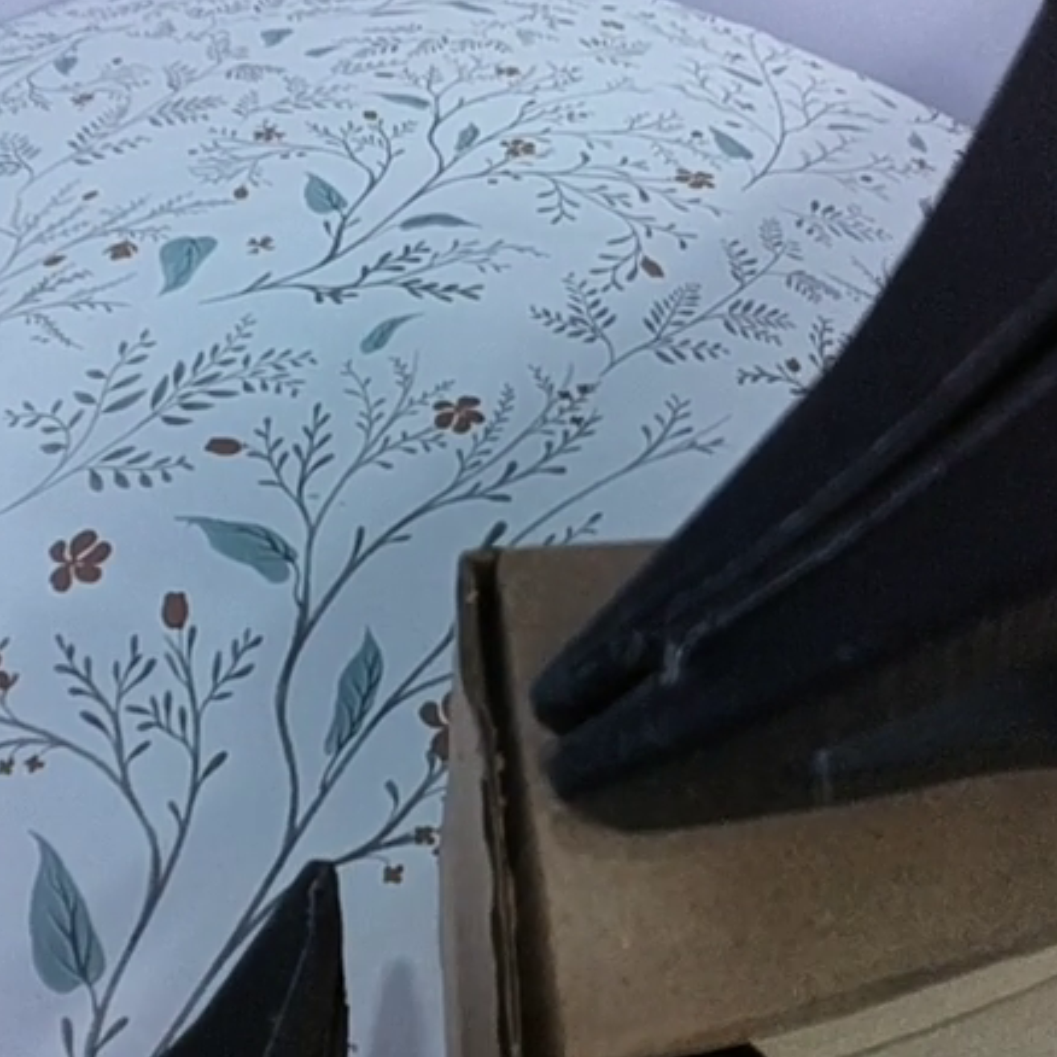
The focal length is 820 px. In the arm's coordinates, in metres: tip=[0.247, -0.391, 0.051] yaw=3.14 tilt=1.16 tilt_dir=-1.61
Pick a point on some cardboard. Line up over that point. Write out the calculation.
Cardboard: pixel (599, 947)
Spot straight below the gripper: (463, 901)
Gap right in the picture: about 0.006 m
Gap up in the picture: about -0.013 m
Picture right, in the arm's axes = (cos(yaw), sin(yaw)) = (cos(3.14), sin(3.14)) = (-1.000, 0.002)
Picture up, in the arm's axes = (-sin(yaw), cos(yaw)) = (-0.002, -1.000)
Move = gap right * picture right + gap up * picture up = 0.006 * (-1.000, 0.002) + (-0.013) * (-0.002, -1.000) = (-0.006, 0.013) m
Goal = tip + move = (0.247, -0.391) + (-0.006, 0.013) = (0.241, -0.378) m
Length of the move = sqrt((-0.006)^2 + 0.013^2) = 0.014 m
Already lined up (within 0.02 m)? 0.014 < 0.02, so yes
